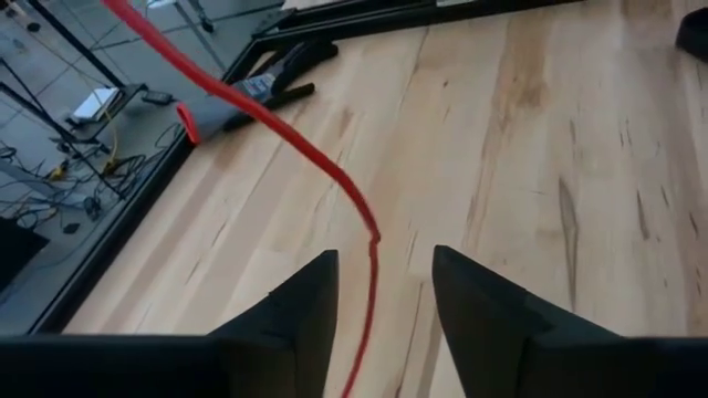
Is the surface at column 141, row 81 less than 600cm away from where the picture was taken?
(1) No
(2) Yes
2
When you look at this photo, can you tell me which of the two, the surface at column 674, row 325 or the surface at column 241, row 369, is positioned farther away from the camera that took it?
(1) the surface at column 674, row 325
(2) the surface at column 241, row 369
1
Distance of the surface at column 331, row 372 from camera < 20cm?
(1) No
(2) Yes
1
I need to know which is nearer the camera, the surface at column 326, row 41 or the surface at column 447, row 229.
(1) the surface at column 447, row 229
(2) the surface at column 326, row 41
1
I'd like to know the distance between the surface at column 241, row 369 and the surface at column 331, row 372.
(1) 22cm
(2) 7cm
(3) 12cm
1
